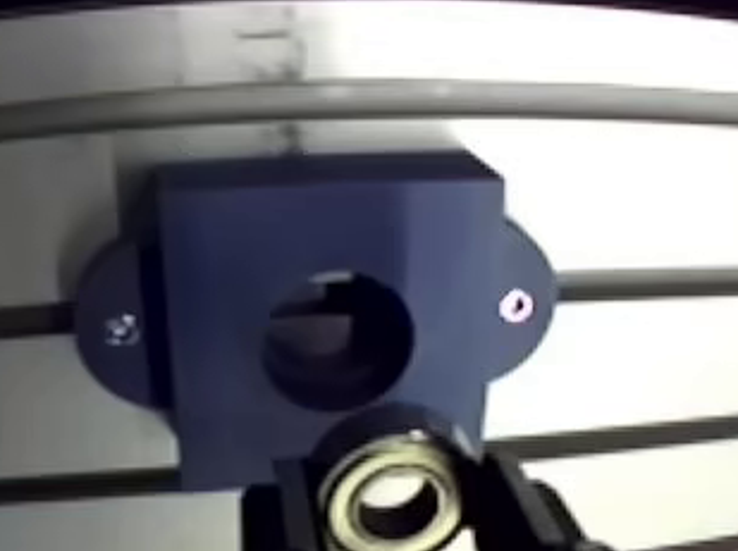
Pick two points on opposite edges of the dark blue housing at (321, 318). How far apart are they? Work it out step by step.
True size ~ 11.7 cm
Edge pixels: (78, 333), (554, 304)
Apparent size = sqrt((554 - 78)**2 + (333 - 304)**2) = 477 px
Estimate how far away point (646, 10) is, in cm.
19.4
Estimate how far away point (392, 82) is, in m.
0.20
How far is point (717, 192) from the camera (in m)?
0.22
